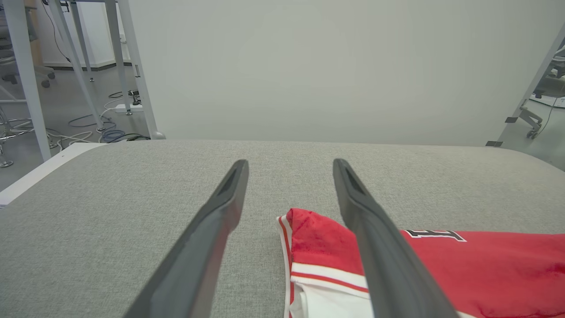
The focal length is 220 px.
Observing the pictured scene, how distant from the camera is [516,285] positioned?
209 mm

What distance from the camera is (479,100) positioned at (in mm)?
653

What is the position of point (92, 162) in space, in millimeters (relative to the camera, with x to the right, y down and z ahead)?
(-339, 21, 371)

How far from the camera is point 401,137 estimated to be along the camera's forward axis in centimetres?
72.6

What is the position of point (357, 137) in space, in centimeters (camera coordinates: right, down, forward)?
(25.1, -4.7, 72.7)

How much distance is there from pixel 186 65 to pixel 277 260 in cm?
59.7

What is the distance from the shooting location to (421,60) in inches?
23.51

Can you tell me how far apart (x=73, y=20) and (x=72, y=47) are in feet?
3.995

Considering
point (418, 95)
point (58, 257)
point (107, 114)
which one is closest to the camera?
point (58, 257)

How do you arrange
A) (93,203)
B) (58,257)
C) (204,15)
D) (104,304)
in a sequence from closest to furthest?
1. (104,304)
2. (58,257)
3. (93,203)
4. (204,15)

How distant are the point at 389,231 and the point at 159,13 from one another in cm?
71.0

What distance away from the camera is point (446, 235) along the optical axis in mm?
255

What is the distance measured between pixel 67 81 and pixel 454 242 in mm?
3169

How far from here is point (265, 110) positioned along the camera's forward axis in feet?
2.243

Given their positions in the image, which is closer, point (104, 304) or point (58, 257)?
point (104, 304)

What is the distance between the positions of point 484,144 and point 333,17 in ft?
2.267

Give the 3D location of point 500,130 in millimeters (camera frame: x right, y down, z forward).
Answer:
(742, -69, 705)

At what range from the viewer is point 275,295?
197mm

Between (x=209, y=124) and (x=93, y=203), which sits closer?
(x=93, y=203)

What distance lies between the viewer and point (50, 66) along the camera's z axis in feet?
7.892

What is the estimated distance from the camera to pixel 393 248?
2.44 inches

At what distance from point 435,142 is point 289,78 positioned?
21.65 inches

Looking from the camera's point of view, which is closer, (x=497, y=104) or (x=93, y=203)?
(x=93, y=203)
